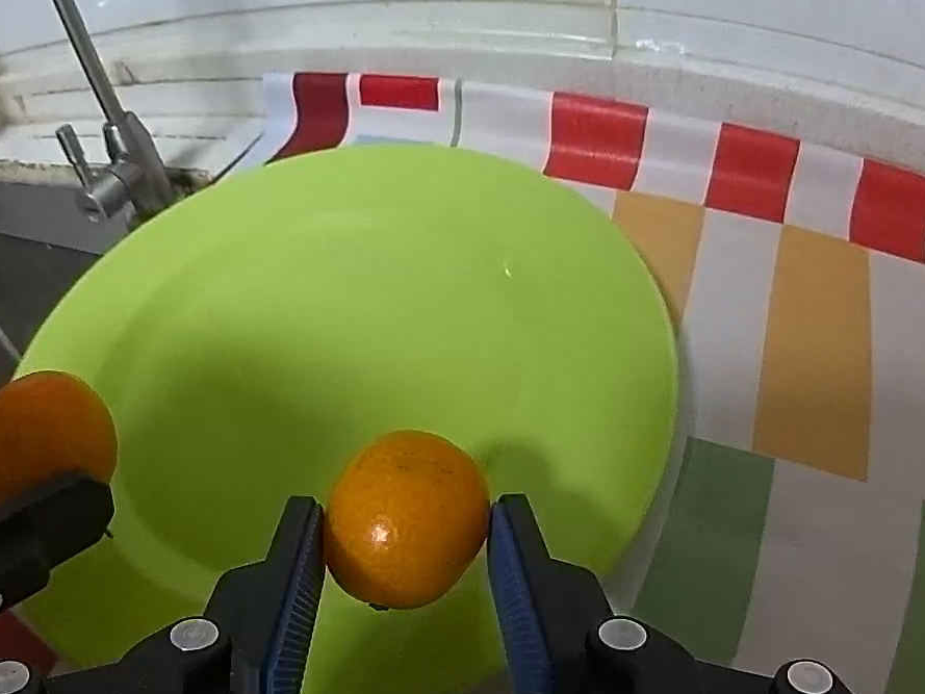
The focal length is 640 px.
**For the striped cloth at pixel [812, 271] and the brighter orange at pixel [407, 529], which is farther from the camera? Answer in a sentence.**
Between the brighter orange at pixel [407, 529] and the striped cloth at pixel [812, 271], the one that lies farther from the camera is the striped cloth.

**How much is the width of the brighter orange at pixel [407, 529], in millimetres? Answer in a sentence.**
The span of the brighter orange at pixel [407, 529] from edge to edge is 29 millimeters.

